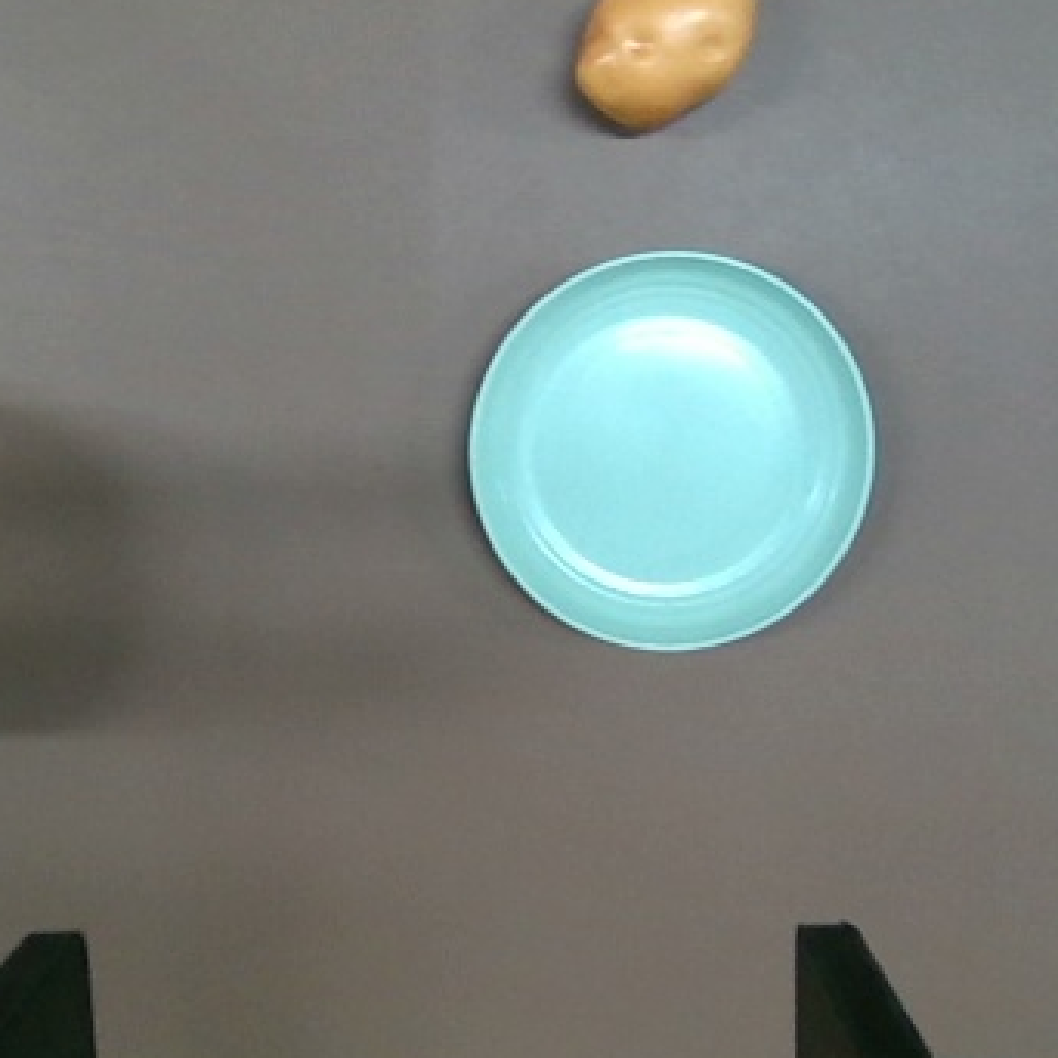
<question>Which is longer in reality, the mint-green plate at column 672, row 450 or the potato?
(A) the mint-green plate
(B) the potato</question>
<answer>(A)</answer>
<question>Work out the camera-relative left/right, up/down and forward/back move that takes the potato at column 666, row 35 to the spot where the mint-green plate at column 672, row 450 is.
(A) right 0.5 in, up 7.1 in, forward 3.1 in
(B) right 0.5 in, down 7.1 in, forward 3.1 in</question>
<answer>(B)</answer>
